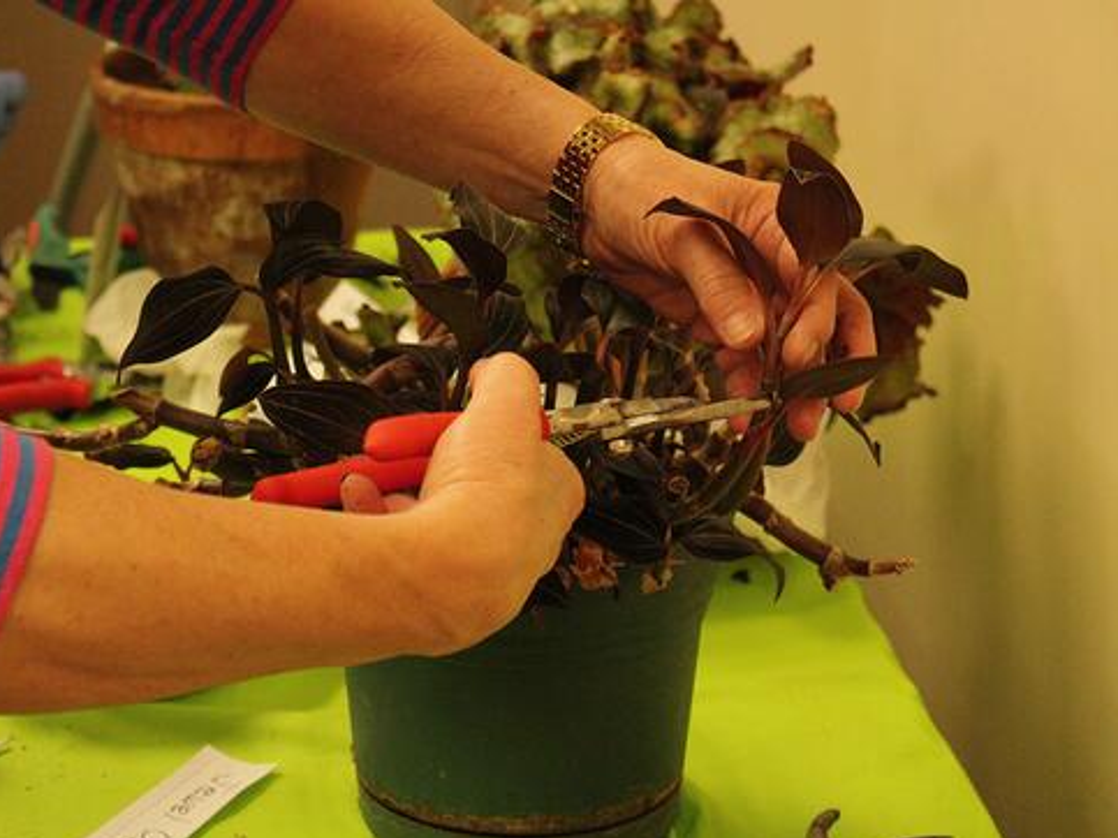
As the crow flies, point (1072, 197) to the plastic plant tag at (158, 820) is 21.2 inches.
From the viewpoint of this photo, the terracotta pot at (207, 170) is 64.2 inches away.
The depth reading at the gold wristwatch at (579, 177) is 44.0 inches.
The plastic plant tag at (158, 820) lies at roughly 45.0 inches from the camera.
